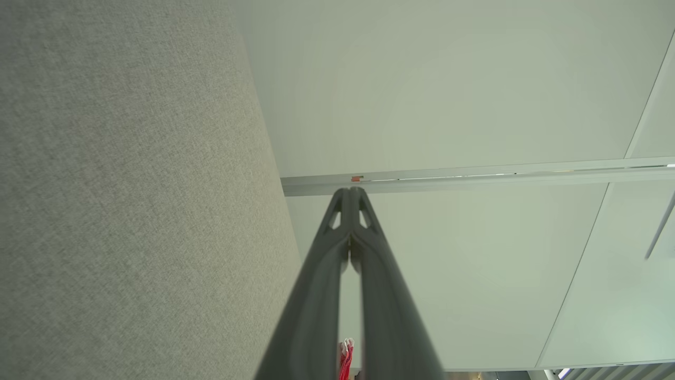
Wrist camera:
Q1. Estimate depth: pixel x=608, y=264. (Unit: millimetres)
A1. 767

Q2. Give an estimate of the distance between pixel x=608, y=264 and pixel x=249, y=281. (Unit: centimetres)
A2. 106.9

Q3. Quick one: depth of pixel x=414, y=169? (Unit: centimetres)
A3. 73.9

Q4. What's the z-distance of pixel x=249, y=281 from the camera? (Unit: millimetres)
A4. 308

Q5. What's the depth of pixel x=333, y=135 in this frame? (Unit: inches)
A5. 28.4

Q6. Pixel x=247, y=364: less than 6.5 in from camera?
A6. No

